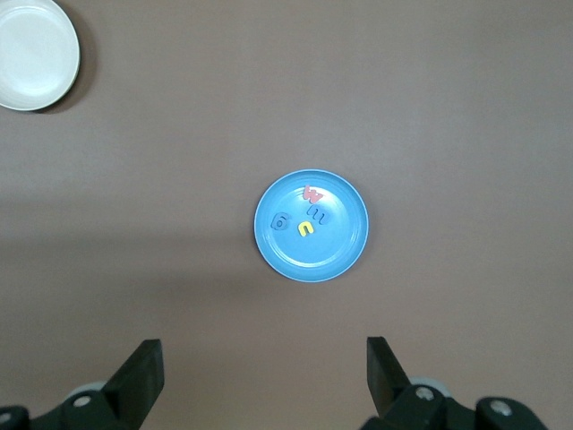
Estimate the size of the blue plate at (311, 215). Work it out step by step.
True span ≈ 19.7 cm
Opposite edges: (254, 225), (368, 225)
Span in the image = 368 − 254 = 114 px
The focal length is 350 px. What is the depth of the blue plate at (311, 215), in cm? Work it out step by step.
Depth = focal length × true span / span in the image = 350 × 19.7 / 114 = 60.5 cm
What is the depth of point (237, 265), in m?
0.632
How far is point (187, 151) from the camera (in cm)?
61.6
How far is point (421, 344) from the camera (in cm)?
63.7
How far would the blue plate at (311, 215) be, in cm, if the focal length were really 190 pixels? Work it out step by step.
Depth = focal length × true span / span in the image = 190 × 19.7 / 114 = 32.8 cm
